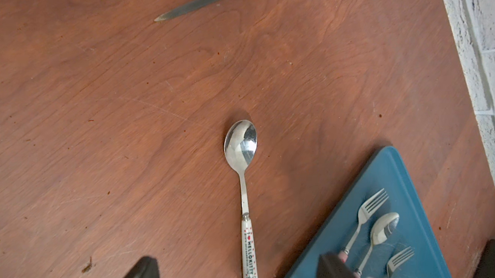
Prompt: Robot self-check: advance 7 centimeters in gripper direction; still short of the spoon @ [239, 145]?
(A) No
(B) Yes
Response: (B)

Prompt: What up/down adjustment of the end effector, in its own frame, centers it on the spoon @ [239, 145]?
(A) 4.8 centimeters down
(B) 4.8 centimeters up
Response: (A)

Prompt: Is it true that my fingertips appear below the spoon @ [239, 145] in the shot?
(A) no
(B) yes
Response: (B)

